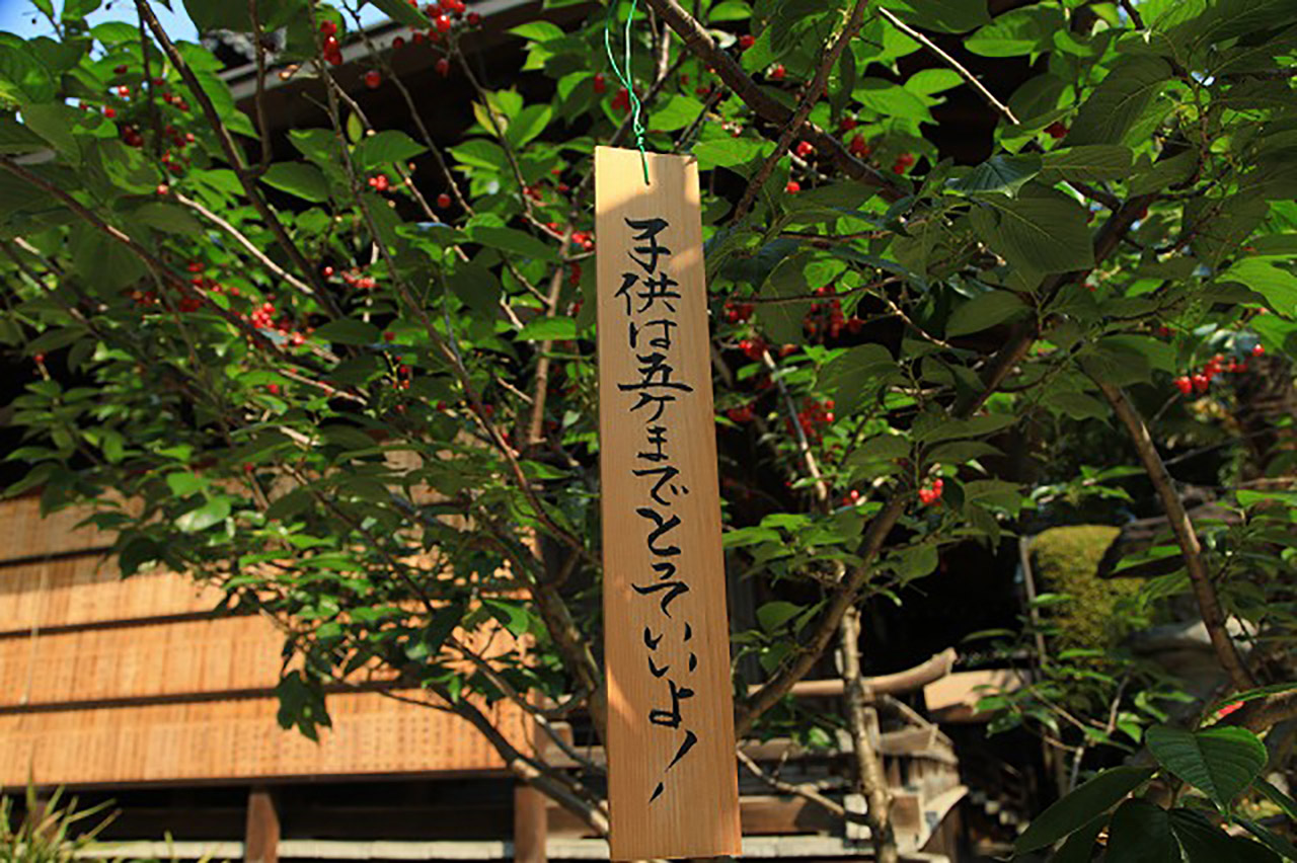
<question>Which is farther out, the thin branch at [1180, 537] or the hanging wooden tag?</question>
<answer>My answer is the thin branch.</answer>
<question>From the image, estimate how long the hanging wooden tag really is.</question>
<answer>About 15.2 inches.</answer>
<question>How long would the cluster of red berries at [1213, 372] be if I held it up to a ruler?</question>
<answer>About 3.3 inches, I think.</answer>
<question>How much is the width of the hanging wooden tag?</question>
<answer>Somewhere near 2.5 inches.</answer>
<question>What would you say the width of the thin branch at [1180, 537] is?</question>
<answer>Somewhere near 0.6 inches.</answer>
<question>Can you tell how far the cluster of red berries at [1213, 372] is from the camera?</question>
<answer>Around 51.0 inches.</answer>
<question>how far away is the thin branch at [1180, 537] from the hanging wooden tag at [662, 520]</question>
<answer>Looks like 17.8 inches.</answer>
